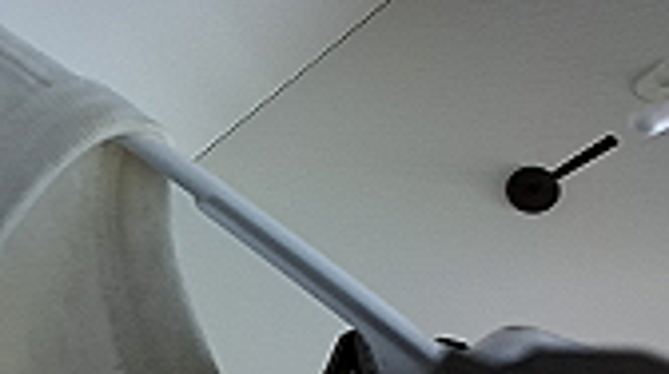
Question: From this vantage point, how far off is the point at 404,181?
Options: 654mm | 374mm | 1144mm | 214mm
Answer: 374mm

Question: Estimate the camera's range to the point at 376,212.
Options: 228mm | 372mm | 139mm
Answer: 372mm

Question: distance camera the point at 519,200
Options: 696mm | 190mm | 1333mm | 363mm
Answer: 363mm

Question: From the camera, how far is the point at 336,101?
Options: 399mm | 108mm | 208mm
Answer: 399mm

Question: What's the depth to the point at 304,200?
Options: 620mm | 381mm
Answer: 381mm

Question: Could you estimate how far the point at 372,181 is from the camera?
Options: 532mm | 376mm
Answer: 376mm

